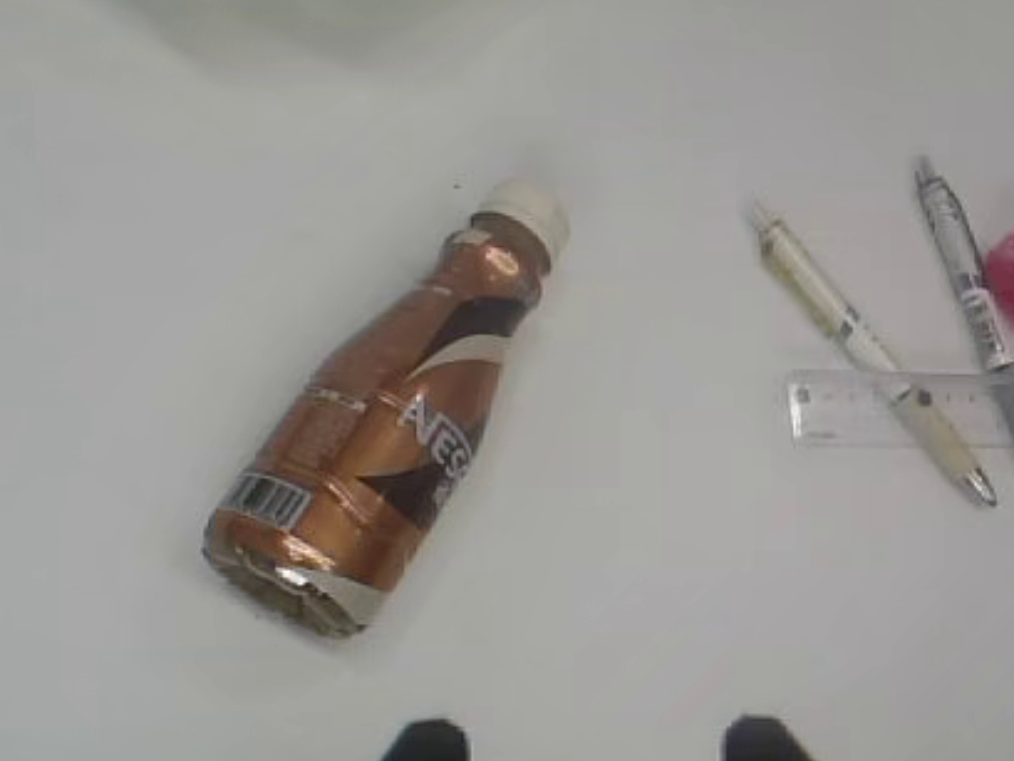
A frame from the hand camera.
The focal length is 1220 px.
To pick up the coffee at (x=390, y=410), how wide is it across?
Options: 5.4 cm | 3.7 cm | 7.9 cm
5.4 cm
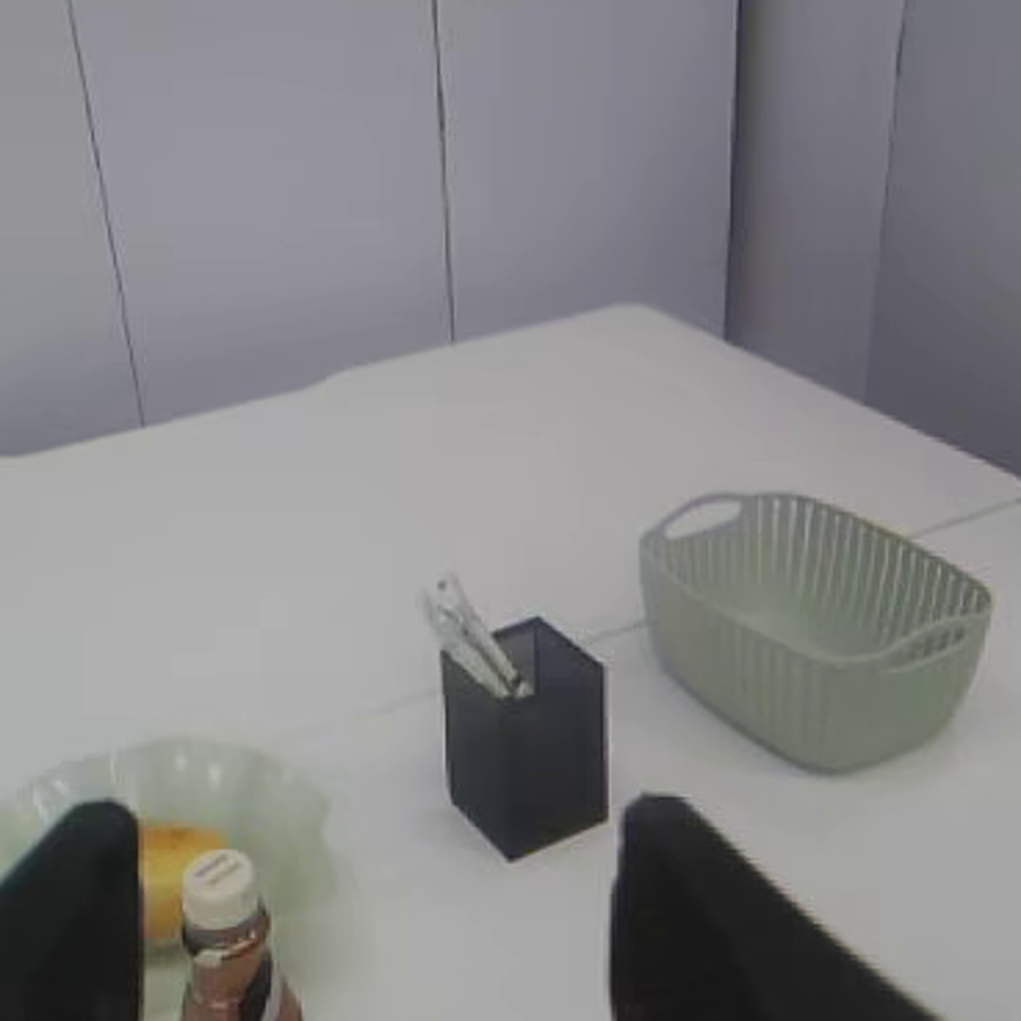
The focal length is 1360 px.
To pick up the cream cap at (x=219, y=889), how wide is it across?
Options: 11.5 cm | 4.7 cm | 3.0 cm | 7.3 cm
3.0 cm
